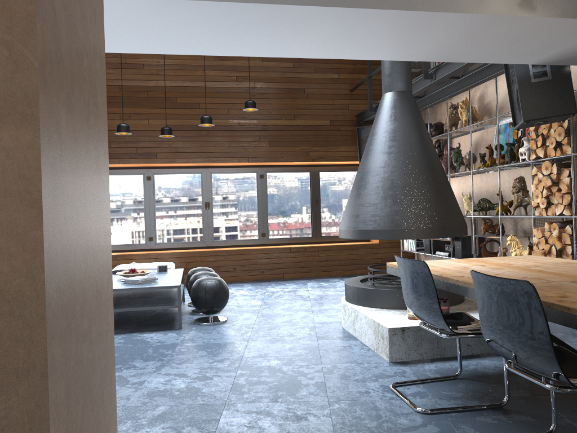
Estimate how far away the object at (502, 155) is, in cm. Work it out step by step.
Opposite edges: (499, 143), (501, 165)
Actual span ≈ 24.8 cm
Apparent span = √((501 − 499)² + (165 − 143)²) = 22 px
Focal length ≈ 500 px
Distance from the camera = focal length × actual span ÷ apparent span = 500 × 24.8 ÷ 22 = 563.6 cm
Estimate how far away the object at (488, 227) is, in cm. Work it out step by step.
Opposite edges: (483, 218), (483, 235)
Actual span ≈ 21.2 cm
Apparent span = 235 − 218 = 17 px
Distance from the camera = focal length × actual span ÷ apparent span = 500 × 21.2 ÷ 17 = 623.5 cm
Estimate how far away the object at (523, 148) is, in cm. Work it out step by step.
Opposite edges: (521, 134), (524, 160)
Actual span ≈ 28.2 cm
Apparent span = √((524 − 521)² + (160 − 134)²) = 26 px
Distance from the camera = focal length × actual span ÷ apparent span = 500 × 28.2 ÷ 26 = 542.3 cm
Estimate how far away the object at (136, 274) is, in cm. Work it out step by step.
Opposite edges: (116, 274), (151, 272)
Actual span ≈ 40.1 cm
Apparent span = √((151 − 116)² + (274 − 272)²) = 35 px
Distance from the camera = focal length × actual span ÷ apparent span = 500 × 40.1 ÷ 35 = 572.9 cm
